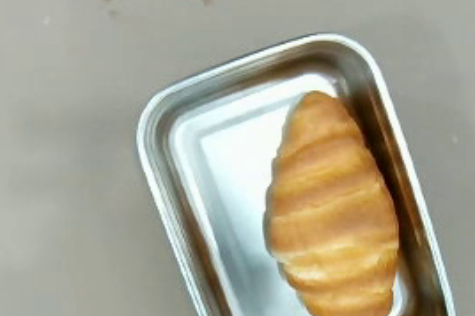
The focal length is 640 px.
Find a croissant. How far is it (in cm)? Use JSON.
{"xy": [332, 215], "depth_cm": 32.8}
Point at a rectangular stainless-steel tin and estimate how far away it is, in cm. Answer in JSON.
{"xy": [210, 132], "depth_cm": 36.4}
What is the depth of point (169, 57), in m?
0.36
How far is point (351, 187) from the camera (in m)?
0.33
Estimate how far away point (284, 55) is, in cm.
32.0
